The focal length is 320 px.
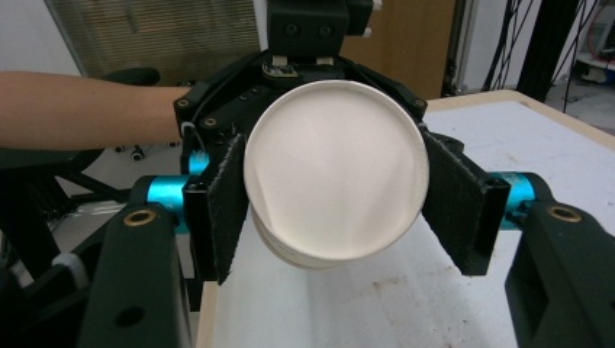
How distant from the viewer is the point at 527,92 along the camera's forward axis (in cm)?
125.6

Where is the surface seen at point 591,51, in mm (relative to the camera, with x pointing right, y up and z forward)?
(2026, 872, 2242)

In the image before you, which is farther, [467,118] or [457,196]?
[467,118]

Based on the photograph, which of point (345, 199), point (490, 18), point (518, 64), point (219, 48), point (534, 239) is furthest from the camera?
point (219, 48)

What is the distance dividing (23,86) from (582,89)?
2.883 m

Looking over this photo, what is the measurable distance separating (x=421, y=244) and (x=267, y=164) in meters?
0.258

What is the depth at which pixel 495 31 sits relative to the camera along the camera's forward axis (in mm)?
1766

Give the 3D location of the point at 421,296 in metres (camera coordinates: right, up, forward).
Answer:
(0.095, -0.103, 0.262)

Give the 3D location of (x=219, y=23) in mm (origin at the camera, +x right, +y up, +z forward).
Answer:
(-606, 1033, 2168)

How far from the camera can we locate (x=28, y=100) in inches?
11.07

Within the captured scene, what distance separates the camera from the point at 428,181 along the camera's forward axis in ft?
0.306

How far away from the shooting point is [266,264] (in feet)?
1.008

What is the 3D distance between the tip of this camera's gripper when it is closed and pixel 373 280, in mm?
196

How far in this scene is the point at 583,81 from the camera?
2246 mm

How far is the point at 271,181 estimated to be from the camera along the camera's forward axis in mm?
93

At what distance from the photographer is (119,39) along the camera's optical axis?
2.144 metres

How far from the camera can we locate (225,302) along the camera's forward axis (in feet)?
0.907

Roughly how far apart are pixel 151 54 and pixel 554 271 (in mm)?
2605

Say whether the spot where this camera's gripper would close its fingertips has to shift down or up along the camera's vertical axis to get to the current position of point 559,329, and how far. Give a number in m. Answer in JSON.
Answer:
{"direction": "down", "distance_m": 0.020}

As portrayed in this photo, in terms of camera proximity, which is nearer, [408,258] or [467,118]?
[408,258]

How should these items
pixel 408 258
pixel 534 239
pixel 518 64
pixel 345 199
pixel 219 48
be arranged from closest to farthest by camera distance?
pixel 534 239 < pixel 345 199 < pixel 408 258 < pixel 518 64 < pixel 219 48

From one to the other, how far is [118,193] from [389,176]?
5.588ft

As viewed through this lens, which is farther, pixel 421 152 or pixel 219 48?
pixel 219 48

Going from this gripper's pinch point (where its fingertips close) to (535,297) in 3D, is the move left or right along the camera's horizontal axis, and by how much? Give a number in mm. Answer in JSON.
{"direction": "right", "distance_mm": 40}

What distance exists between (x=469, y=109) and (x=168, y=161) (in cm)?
165.2

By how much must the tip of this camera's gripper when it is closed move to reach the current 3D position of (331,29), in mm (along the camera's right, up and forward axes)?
(4, 85, 59)

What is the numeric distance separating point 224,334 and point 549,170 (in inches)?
16.17
